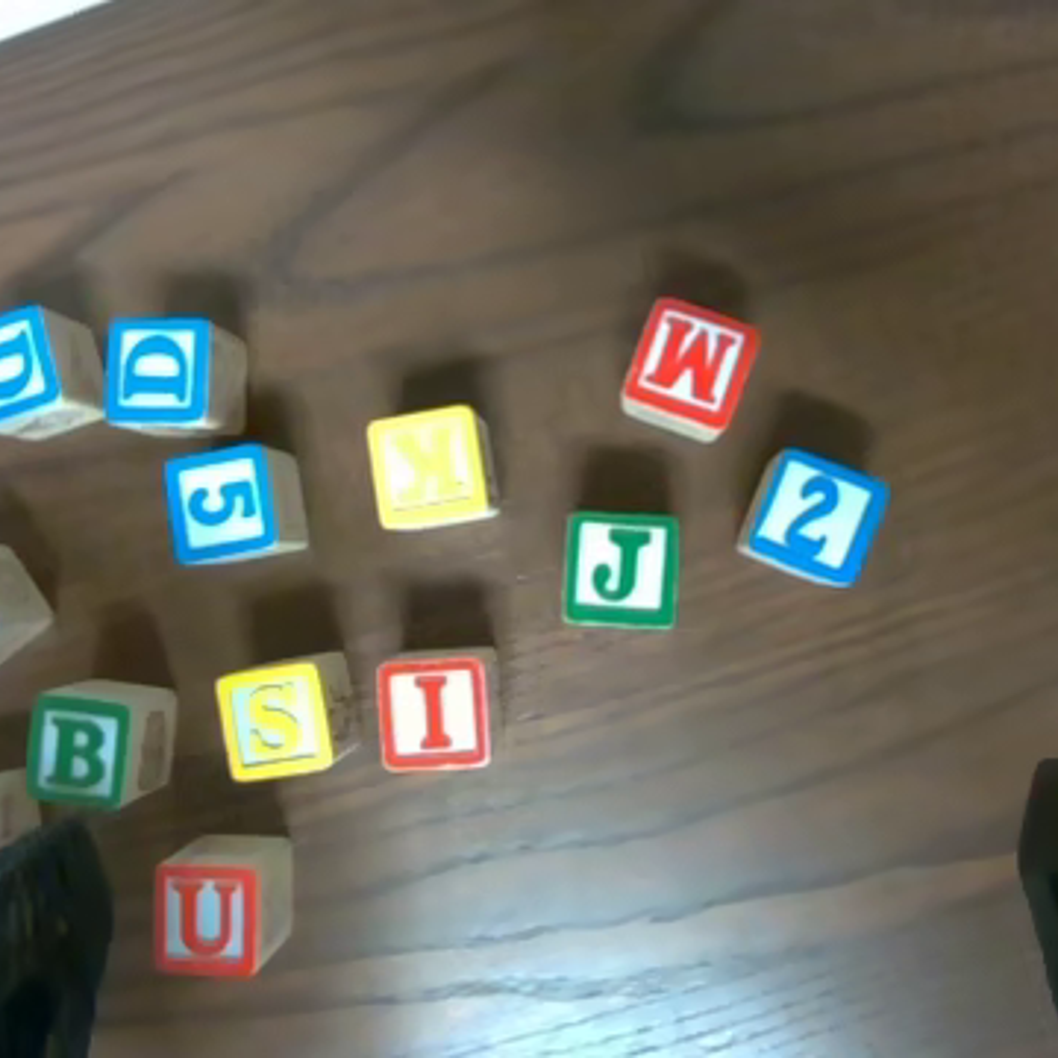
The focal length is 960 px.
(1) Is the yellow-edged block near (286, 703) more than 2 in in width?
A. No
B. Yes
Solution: A.
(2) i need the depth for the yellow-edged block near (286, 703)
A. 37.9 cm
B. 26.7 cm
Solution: B.
